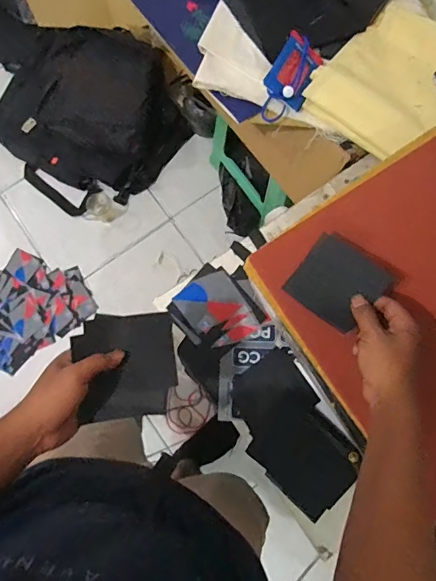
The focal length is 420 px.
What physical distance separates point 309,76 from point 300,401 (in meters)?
0.53

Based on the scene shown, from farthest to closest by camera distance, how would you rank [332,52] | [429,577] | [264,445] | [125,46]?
[125,46], [332,52], [264,445], [429,577]

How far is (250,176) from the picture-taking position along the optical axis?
1.25m

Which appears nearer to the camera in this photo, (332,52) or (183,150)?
(332,52)

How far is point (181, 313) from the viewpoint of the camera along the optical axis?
663 millimetres

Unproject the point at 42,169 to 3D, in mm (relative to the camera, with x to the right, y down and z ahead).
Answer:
(-562, -390, 1346)

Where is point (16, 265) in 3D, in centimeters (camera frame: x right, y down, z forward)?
(-61.7, -7.7, 130.4)

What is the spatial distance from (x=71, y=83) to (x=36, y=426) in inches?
47.23

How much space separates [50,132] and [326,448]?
123.3 centimetres

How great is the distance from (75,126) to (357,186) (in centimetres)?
106.8

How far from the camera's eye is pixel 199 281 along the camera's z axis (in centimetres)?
66.9

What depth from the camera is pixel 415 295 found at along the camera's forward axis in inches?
20.76

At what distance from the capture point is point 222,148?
123.2cm

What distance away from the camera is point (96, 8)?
1.29 m

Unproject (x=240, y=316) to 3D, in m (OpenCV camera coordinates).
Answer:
(0.036, 0.041, 0.659)

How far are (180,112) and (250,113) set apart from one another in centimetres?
69.7

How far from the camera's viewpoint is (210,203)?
1.30 metres

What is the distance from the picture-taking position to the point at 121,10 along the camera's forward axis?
1293 millimetres

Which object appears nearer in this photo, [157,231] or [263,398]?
[263,398]

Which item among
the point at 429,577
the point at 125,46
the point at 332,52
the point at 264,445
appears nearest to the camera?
the point at 429,577

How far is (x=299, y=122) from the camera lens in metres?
0.69

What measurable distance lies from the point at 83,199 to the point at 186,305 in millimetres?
813

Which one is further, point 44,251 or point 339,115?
point 44,251
